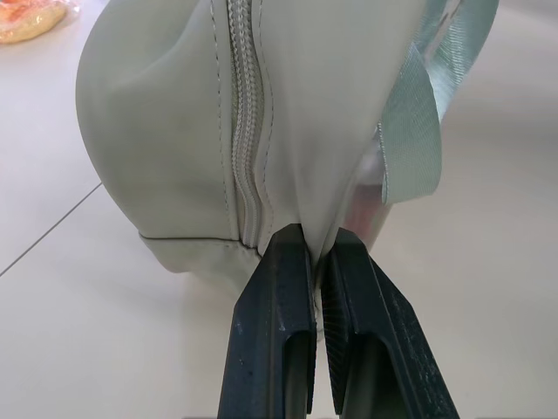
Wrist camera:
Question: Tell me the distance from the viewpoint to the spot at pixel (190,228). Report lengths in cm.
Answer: 13.2 cm.

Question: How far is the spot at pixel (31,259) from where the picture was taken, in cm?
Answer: 22.5 cm.

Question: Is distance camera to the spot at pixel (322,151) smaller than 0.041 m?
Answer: No.

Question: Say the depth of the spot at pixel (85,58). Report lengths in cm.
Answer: 11.1 cm.

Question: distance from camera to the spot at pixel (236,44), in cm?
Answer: 8.2 cm.

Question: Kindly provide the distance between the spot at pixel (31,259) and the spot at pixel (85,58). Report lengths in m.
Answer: 0.174 m.

